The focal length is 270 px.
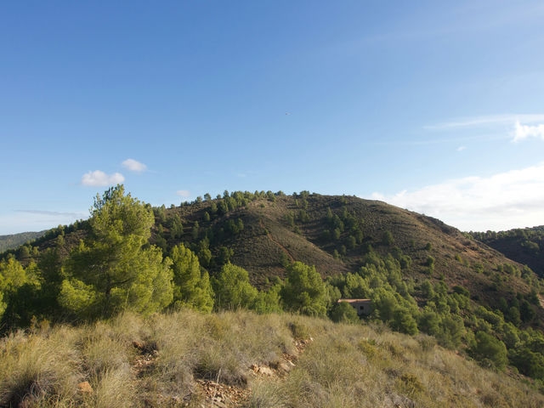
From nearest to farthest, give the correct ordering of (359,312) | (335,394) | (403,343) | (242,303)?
1. (335,394)
2. (403,343)
3. (242,303)
4. (359,312)

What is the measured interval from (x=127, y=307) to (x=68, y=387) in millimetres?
6600

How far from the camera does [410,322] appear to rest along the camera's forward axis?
1375 inches

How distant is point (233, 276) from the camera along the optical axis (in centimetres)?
2947

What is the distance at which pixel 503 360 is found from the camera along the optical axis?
31.6 meters

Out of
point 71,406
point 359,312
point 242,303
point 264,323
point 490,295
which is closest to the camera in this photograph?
point 71,406

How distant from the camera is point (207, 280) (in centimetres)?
2505

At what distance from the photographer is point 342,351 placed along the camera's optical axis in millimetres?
8414

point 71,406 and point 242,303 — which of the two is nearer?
point 71,406

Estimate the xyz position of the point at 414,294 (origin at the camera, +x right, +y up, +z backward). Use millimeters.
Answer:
(30465, -19370, -57531)

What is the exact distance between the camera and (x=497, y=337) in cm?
4625

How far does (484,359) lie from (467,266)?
5834cm

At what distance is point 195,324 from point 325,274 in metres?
60.7

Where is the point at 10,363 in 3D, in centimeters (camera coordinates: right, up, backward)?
(-366, -223, -377)

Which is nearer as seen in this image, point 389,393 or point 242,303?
point 389,393

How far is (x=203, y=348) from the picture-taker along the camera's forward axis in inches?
219

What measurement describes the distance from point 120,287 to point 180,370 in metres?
7.42

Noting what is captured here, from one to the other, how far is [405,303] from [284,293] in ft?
89.0

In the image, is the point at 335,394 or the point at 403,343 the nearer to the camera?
the point at 335,394

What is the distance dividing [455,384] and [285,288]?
68.8ft

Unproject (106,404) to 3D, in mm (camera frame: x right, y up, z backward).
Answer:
(-2111, -2556, -3434)

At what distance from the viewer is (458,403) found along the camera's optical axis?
745 cm

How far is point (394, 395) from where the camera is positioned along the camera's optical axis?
6348mm
